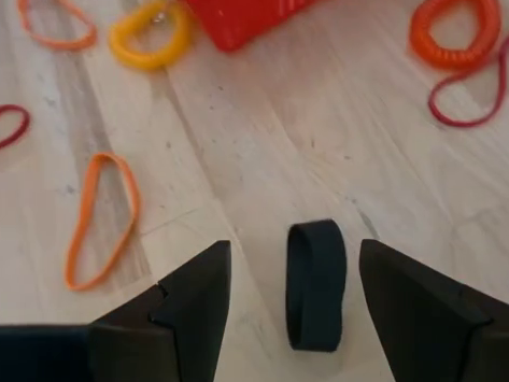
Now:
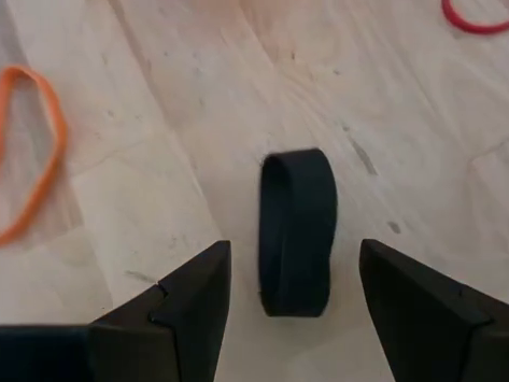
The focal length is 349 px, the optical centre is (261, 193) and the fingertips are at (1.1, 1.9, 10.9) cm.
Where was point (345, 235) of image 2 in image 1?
[355, 288]
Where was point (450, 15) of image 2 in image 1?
[435, 112]
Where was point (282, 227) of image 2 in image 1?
[304, 281]
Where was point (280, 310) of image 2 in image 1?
[303, 346]
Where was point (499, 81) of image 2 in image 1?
[476, 164]
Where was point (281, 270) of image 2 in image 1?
[304, 315]
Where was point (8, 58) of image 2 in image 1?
[97, 145]
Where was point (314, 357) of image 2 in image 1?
out of view
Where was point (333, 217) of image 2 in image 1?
[343, 274]
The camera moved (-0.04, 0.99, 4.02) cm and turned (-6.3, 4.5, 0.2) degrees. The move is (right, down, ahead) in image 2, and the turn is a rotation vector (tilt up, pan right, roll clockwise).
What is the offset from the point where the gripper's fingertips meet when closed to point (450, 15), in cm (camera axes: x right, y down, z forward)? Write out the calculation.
Match in image 1: (435, 112)
Lens distortion: small
Without the rotation = (435, 112) rotated by (6.3, -4.5, -0.2) degrees = (407, 73)
Disparity in y = 73 − 15 = 58 px
Pixels from centre = 73 − 193 = -120 px
Depth = (focal length × move down − pixels from centre × move ahead) / disparity = (349 × 0.99 − (-120) × 4.02) / 58 = (345.51 − (-482.4)) / 58 = 827.91 / 58 = 14.3 cm
Right of the camera ≈ 7.9 cm
Down from the camera ≈ -7.4 cm
Offset = (right, down, depth) − fingertips = (7.9, -7.4, 14.3) − (1.1, 1.9, 10.9) = (6.8, -9.3, 3.4) cm
If I closed now, would that point be between the fingertips? no
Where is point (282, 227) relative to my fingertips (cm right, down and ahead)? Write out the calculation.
Match in image 1: (304, 281)
Lens distortion: small
Without the rotation = (304, 281) rotated by (6.3, -4.5, -0.2) degrees = (276, 241)
Disparity in y = 241 − 227 = 14 px
Pixels from centre = 241 − 193 = 48 px
Depth = (focal length × move down − pixels from centre × move ahead) / disparity = (349 × 0.99 − 48 × 4.02) / 14 = (345.51 − 192.96) / 14 = 152.55 / 14 = 10.9 cm
Right of the camera = (x − centre x) × depth / focal length = (282 − 261) × 10.9 / 349 = 0.7 cm
Down from the camera = (y − centre y) × depth / focal length = (227 − 193) × 10.9 / 349 = 1.1 cm
Offset = (right, down, depth) − fingertips = (0.7, 1.1, 10.9) − (1.1, 1.9, 10.9) = (-0.4, -0.8, 0.0) cm
If I closed now, would that point be between the fingertips? yes
